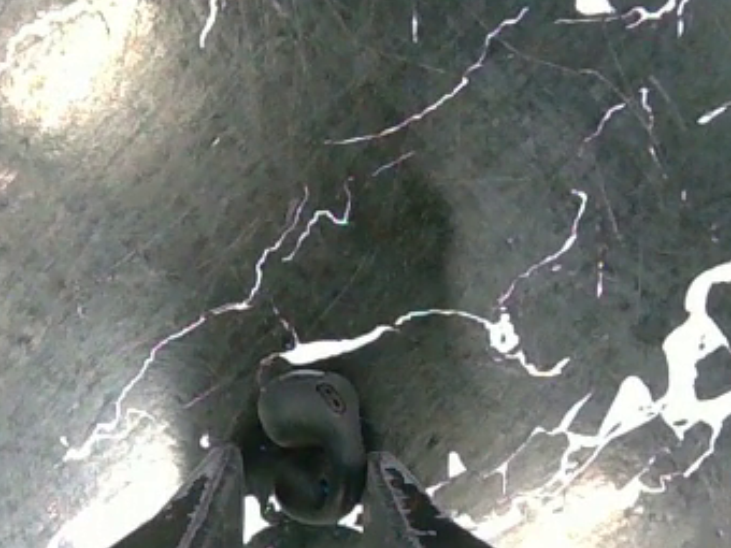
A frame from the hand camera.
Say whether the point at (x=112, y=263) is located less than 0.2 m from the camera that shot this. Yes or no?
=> yes
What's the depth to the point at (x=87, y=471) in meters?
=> 0.150 m
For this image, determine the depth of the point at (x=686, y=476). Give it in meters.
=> 0.158 m
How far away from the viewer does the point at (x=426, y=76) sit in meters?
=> 0.146 m
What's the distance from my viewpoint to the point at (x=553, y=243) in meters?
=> 0.151 m
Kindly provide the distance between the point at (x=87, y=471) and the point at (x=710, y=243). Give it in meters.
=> 0.119 m
